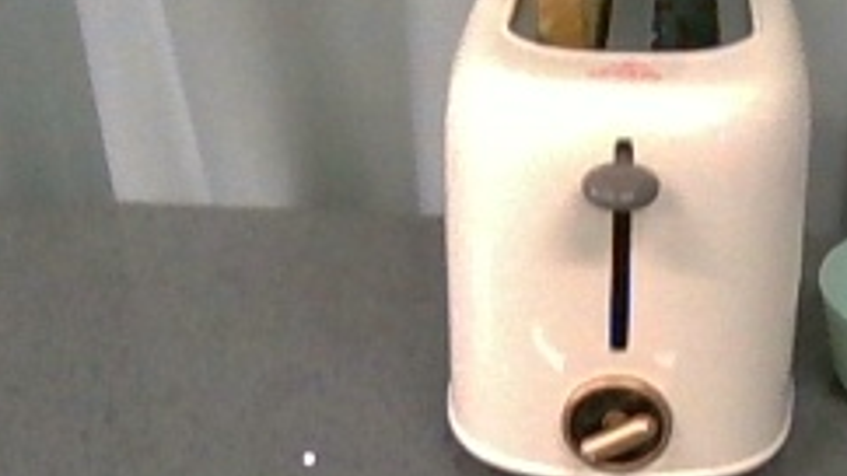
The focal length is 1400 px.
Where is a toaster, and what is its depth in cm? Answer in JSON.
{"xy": [624, 176], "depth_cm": 43.9}
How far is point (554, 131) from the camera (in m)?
0.454
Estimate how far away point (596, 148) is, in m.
0.453
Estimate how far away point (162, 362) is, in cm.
62.9
